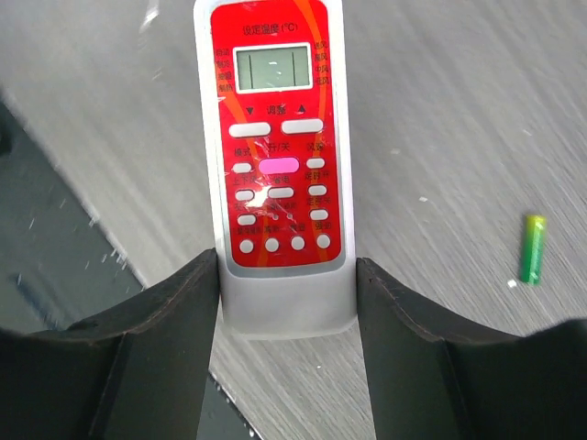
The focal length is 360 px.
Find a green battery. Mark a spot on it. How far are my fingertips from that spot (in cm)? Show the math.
Where the fingertips would meet: at (288, 263), depth ≈ 14.9 cm
Green battery: at (535, 234), depth ≈ 21.7 cm
Forward = object depth - fingertip depth = 21.7 - 14.9 = 6.8 cm
Right of the fingertips ≈ 15.0 cm
Down from the fingertips ≈ -0.9 cm
Straight-line distance = √(forward² + right² + down²) = √(6.8² + 15.0² + (-0.9)²) = 16.5 cm
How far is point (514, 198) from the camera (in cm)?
22.4
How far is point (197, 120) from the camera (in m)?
0.215
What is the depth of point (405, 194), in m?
0.222
